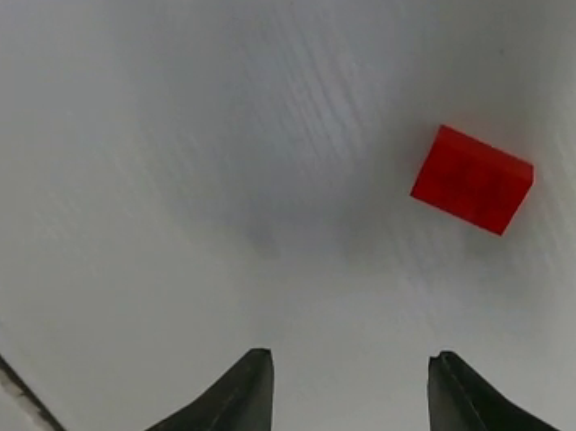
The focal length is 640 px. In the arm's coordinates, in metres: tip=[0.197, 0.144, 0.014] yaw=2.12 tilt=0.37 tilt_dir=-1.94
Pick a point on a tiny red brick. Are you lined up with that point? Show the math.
Tiny red brick: pixel (481, 183)
Spot straight below the gripper: (376, 288)
Gap right in the picture ≈ 0.025 m
Gap up in the picture ≈ 0.037 m
Picture right, in the arm's axes = (cos(yaw), sin(yaw)) = (cos(2.12), sin(2.12)) = (-0.522, 0.853)
Picture up, in the arm's axes = (-sin(yaw), cos(yaw)) = (-0.853, -0.522)
Move = gap right × picture right + gap up × picture up = 0.025 × (-0.522, 0.853) + 0.037 × (-0.853, -0.522) = (-0.045, 0.002) m
Goal = tip + move = (0.197, 0.144) + (-0.045, 0.002) = (0.152, 0.146) m
Distance to move = √((-0.045)² + 0.002²) = 0.045 m
Lined up (within 0.02 m)? 0.045 ≥ 0.02, so no
